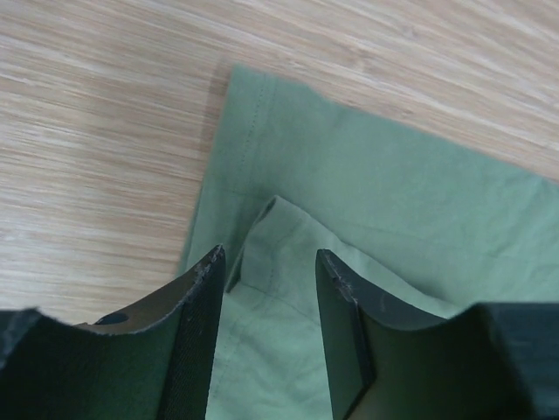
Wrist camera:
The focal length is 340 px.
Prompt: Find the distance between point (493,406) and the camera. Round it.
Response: About 4 cm

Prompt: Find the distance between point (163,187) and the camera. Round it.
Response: About 17 cm

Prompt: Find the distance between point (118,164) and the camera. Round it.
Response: About 16 cm

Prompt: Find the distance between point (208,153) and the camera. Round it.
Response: About 17 cm

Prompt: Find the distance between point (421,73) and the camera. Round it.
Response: About 20 cm

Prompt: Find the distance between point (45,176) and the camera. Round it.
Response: About 15 cm

